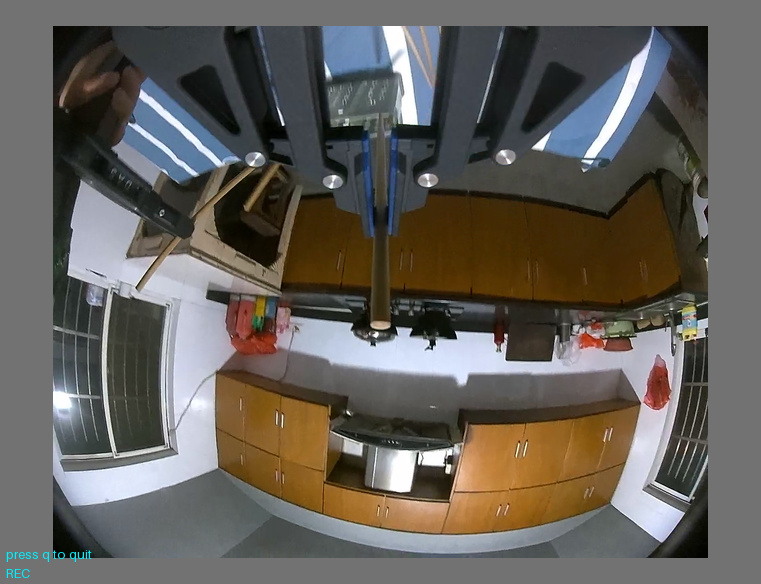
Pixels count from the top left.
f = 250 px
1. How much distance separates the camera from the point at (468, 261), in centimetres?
Roughly 138 cm
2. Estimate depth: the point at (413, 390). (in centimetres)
Roughly 181 cm
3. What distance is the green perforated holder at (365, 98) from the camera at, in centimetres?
Roughly 27 cm
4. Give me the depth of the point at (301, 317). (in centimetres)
Roughly 209 cm
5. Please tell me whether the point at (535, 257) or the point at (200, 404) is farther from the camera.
The point at (200, 404)
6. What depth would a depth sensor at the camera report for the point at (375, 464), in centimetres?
Roughly 144 cm
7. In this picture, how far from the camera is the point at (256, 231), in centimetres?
Roughly 139 cm
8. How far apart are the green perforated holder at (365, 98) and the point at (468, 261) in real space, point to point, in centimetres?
Roughly 122 cm
